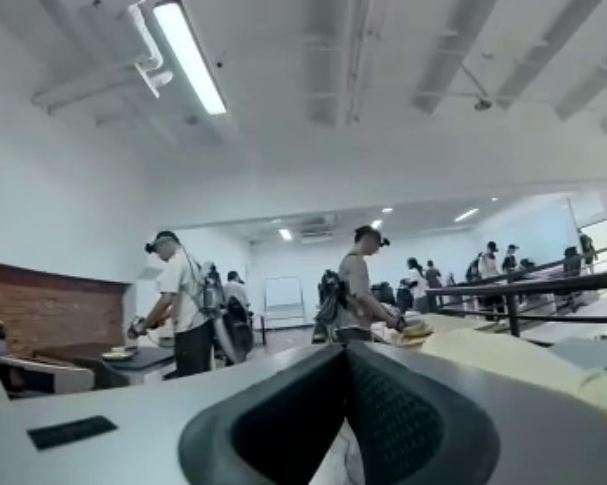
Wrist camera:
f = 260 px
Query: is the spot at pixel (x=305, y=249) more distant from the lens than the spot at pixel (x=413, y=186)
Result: Yes
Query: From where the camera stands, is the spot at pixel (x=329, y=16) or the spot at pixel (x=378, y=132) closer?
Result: The spot at pixel (x=329, y=16)
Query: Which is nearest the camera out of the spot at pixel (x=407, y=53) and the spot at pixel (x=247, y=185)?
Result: The spot at pixel (x=407, y=53)
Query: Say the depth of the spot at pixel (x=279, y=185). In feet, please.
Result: 11.2ft
